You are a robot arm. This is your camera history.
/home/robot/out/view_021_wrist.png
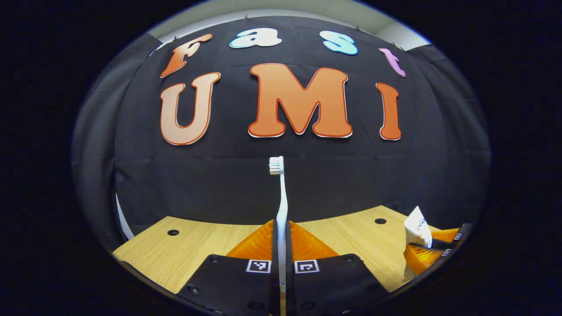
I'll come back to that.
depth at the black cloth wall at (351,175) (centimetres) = 55.0
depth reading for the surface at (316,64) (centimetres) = 44.0
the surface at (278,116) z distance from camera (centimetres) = 47.4
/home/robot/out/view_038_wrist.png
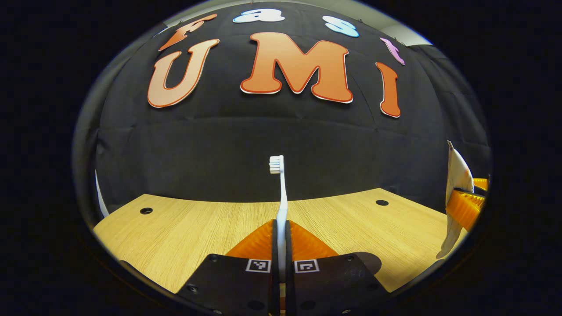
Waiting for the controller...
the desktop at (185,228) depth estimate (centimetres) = 29.3
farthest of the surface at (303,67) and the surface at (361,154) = surface at (361,154)
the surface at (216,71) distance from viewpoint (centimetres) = 33.8
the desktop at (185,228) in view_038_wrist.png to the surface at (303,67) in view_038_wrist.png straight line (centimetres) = 68.8
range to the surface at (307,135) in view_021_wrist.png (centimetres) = 49.8
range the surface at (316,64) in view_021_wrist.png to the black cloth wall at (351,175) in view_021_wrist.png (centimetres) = 56.5
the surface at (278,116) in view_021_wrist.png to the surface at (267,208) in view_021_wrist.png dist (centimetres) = 40.9
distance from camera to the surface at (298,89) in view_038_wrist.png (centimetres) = 40.1
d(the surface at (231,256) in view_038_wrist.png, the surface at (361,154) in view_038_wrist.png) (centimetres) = 59.6
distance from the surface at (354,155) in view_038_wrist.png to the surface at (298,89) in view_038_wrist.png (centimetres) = 35.7
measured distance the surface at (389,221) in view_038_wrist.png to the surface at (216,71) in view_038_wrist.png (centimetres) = 80.7
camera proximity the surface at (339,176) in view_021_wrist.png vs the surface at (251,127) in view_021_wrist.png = surface at (251,127) in view_021_wrist.png
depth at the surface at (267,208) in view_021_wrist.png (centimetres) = 54.8
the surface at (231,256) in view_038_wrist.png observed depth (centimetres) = 6.3
